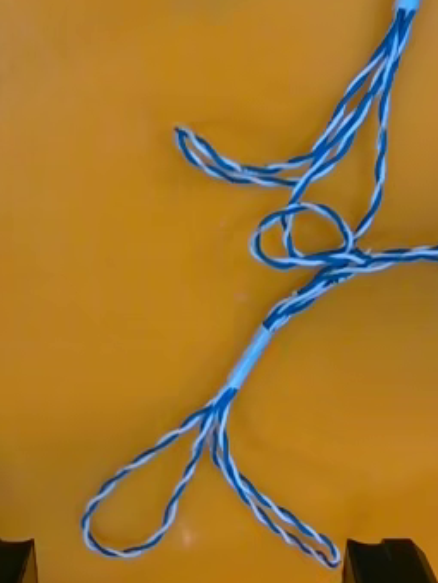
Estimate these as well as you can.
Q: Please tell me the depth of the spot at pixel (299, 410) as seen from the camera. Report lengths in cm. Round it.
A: 20
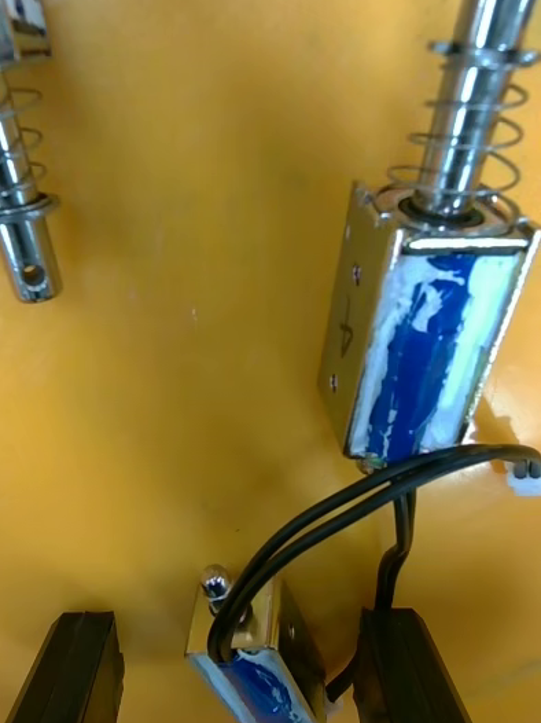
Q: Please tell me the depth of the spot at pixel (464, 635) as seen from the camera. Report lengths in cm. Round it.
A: 11
